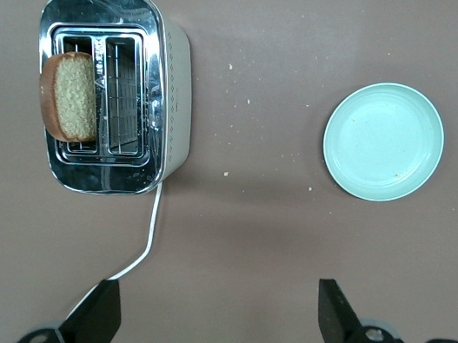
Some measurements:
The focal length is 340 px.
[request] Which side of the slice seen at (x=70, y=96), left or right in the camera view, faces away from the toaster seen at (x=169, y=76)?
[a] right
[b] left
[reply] b
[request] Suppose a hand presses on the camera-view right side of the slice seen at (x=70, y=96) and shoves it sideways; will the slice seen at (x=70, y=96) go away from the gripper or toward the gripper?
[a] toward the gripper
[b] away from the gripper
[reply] b
